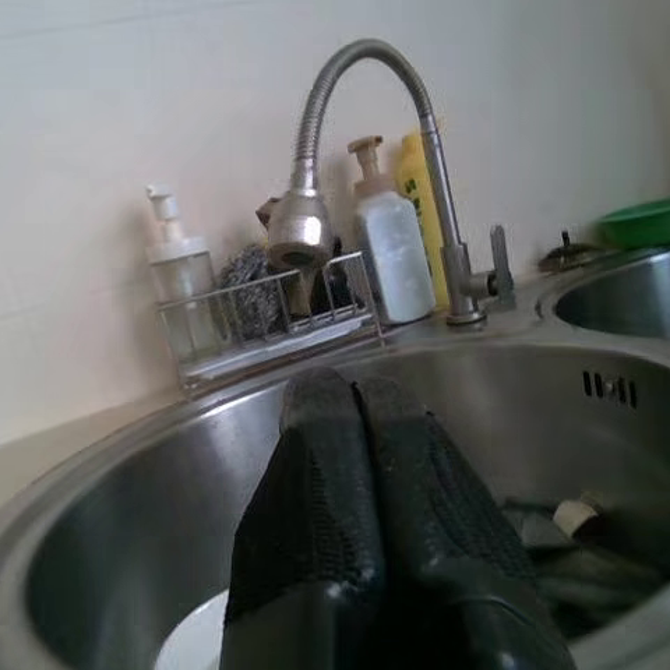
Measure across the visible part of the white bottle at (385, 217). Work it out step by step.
Physical size ≈ 18.8 cm
Edge pixels: (366, 137), (410, 320)
Size in the image = √((410 - 366)² + (320 - 137)²) = 188 px
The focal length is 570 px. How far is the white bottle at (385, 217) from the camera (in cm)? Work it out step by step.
Depth = focal length × physical size / size in the image = 570 × 18.8 / 188 = 57.0 cm
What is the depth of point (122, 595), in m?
0.352
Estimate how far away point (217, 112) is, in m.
0.556
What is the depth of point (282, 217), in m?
0.335
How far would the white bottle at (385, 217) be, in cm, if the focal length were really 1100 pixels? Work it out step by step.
Depth = focal length × physical size / size in the image = 1100 × 18.8 / 188 = 110.0 cm
